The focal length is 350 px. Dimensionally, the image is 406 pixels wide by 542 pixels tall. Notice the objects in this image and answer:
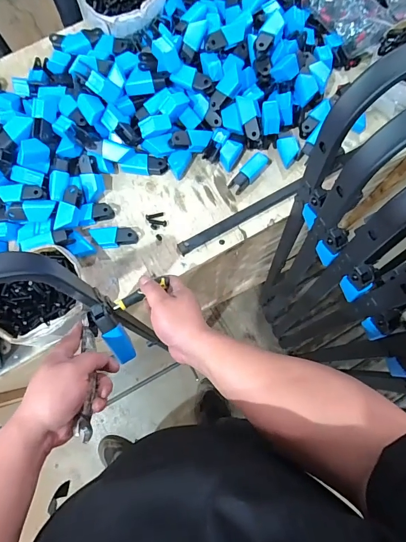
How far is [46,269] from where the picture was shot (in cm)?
39.9

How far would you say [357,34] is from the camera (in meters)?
0.722

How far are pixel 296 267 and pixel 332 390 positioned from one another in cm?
41.6

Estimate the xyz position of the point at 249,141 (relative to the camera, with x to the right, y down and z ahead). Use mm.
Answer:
(91, -252, 684)

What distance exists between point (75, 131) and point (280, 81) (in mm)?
397

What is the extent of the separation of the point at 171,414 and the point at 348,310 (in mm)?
948

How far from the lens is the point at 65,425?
394mm

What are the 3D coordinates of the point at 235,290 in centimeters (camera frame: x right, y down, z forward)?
(12.5, 7.6, 133.8)

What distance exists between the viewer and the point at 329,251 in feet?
1.771

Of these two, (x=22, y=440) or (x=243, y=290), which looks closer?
(x=22, y=440)

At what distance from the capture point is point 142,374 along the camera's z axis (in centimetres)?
136.2

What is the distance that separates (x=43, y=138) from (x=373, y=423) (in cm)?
67.2

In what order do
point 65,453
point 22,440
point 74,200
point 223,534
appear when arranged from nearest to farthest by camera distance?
point 223,534, point 22,440, point 74,200, point 65,453

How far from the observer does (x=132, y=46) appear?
2.320 ft

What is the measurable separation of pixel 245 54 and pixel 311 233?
383 millimetres

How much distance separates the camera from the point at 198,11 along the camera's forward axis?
70.2 cm

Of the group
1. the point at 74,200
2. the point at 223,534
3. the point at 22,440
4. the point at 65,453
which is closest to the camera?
the point at 223,534

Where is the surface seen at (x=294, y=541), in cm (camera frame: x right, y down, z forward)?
(5.5, 16.2, 21.0)

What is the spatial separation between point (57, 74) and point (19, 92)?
0.087m

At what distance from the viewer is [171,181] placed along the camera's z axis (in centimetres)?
69.8

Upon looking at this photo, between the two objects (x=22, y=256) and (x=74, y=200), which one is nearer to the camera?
(x=22, y=256)

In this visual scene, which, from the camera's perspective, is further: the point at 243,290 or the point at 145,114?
the point at 243,290

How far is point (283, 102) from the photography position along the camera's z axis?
66.8 centimetres
